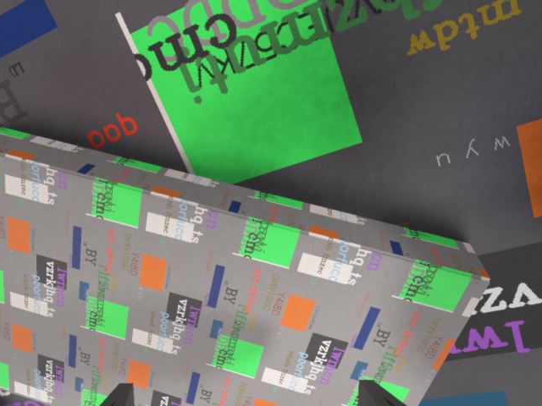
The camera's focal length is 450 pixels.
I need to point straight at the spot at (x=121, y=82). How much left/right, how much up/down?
4.9 centimetres left and 10.7 centimetres up
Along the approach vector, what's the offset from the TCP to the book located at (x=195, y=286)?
5.3 centimetres
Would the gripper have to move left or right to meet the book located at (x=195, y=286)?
left
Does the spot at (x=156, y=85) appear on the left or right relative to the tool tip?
left
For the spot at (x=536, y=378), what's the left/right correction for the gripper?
14.0 centimetres right
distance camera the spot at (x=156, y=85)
18.8 centimetres
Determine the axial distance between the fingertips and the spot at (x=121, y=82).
6.3 centimetres
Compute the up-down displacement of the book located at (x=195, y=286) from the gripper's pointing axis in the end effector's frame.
2.0 centimetres up
